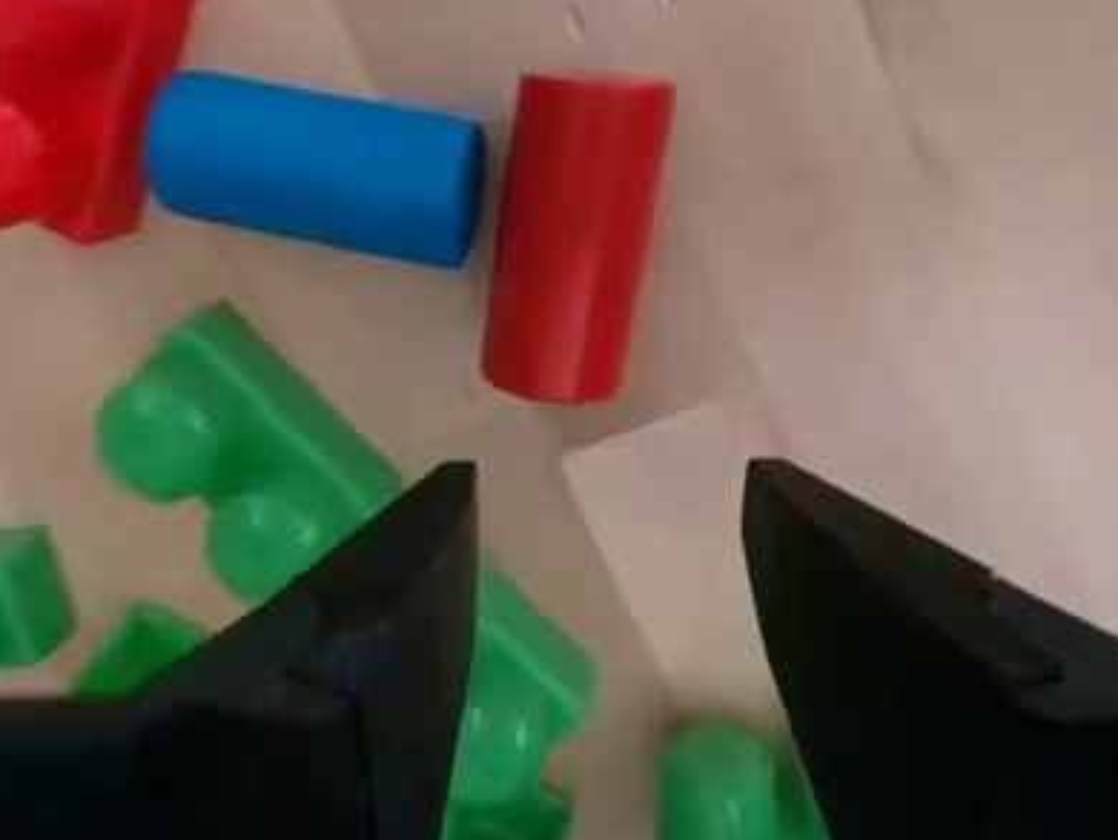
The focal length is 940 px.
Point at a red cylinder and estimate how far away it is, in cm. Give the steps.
Position in the image: (577, 236)
Edges: (547, 403), (599, 75)
Size in pixels = sqrt((599 - 547)**2 + (403 - 75)**2) = 332 px
Real size ~ 6.0 cm
Distance = focal length * real size / size in pixels = 940 * 6.0 / 332 = 17.0 cm
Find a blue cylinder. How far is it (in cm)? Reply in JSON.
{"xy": [313, 164], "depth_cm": 17.1}
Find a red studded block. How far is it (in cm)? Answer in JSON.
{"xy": [44, 70], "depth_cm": 17.2}
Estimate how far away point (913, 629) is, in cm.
7.5
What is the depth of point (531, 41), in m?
0.183
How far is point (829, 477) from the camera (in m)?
0.199
